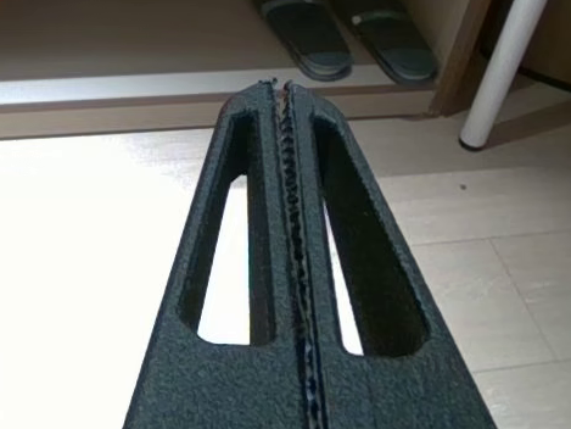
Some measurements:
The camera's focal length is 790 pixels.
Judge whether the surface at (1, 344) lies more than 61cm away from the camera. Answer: yes
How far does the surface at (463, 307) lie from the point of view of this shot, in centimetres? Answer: 106.5cm
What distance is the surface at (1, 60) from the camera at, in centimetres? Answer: 114.5cm
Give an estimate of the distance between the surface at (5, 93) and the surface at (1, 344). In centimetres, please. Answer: 39.3cm
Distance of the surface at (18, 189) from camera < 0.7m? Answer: no
